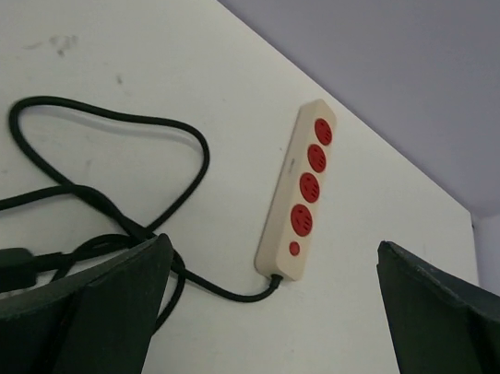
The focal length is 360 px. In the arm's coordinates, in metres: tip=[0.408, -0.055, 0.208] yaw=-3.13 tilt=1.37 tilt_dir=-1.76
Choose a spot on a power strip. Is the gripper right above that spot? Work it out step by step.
Power strip: at (283, 248)
Spot straight below the gripper: (109, 295)
Offset right in the picture ≈ 0.151 m
Offset up in the picture ≈ 0.061 m
Picture right, in the arm's axes = (cos(yaw), sin(yaw)) = (cos(-3.13), sin(-3.13)) = (-1.000, -0.012)
Picture up, in the arm's axes = (-sin(yaw), cos(yaw)) = (0.012, -1.000)
Move = offset right * picture right + offset up * picture up = 0.151 * (-1.000, -0.012) + 0.061 * (0.012, -1.000) = (-0.150, -0.063) m
New position = tip + move = (0.408, -0.055) + (-0.150, -0.063) = (0.258, -0.118) m
Length of the move = sqrt((-0.150)^2 + (-0.063)^2) = 0.163 m
Lined up (within 0.02 m)? 0.163 >= 0.02, so no
